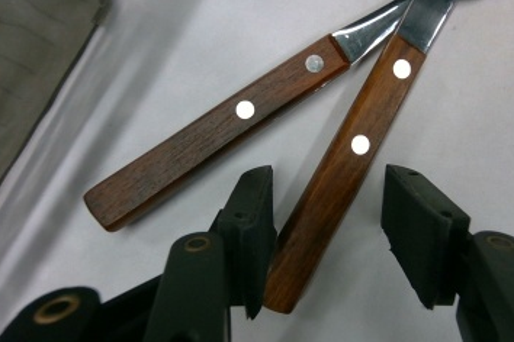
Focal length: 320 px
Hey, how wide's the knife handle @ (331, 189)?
It's about 0.6 inches across.

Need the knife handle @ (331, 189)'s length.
I'd say 3.8 inches.

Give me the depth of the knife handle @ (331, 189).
It's about 4.0 inches away.

